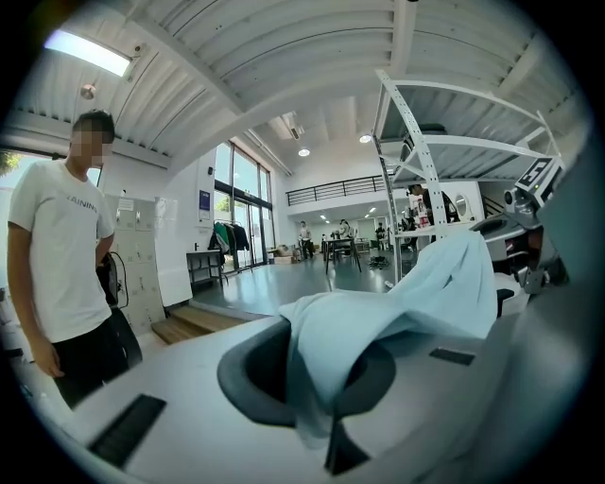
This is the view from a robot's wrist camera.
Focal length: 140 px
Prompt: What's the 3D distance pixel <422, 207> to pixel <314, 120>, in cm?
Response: 585.8 cm

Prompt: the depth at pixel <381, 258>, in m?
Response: 3.277 m

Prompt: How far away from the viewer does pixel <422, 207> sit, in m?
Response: 0.837 m

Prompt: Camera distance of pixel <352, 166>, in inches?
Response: 231.0 in

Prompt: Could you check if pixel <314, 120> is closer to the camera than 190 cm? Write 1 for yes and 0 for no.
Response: 0

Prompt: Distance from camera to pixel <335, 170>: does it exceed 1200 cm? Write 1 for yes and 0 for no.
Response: 0

